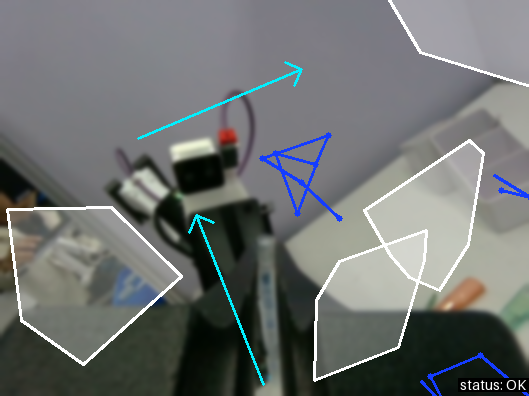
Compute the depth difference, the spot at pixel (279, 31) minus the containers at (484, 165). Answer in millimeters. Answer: About 170 millimetres further away.
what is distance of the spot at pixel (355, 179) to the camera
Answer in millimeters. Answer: Looks like 883 millimetres.
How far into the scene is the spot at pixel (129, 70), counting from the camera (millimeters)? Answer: It's 680 millimetres away.
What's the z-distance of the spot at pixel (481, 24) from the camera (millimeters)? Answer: Somewhere near 775 millimetres.
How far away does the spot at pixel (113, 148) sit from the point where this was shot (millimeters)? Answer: The spot at pixel (113, 148) sits about 731 millimetres away.
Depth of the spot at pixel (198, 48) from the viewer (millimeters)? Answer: The spot at pixel (198, 48) sits about 693 millimetres away.
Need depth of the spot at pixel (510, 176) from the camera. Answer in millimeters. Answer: Somewhere near 483 millimetres.
